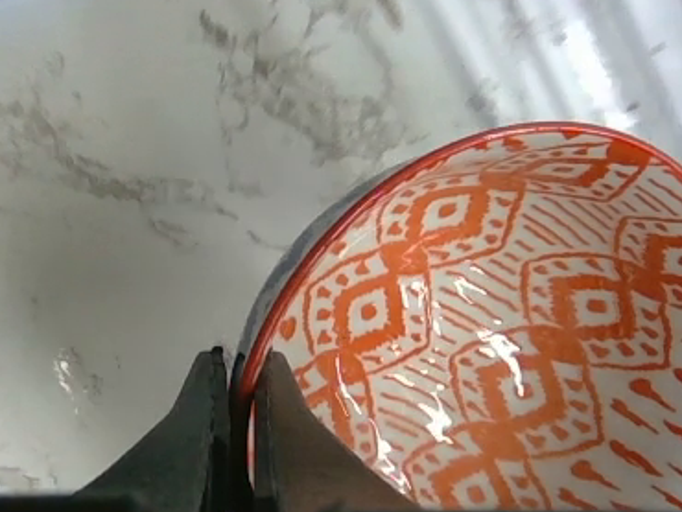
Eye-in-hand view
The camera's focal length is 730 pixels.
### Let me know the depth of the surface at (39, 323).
Roughly 8.7 in.

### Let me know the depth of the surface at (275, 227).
Roughly 9.5 in.

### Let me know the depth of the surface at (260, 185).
Roughly 9.4 in.

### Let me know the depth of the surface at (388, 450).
Roughly 7.4 in.

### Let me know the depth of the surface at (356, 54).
Roughly 9.7 in.

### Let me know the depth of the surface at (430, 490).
Roughly 7.5 in.

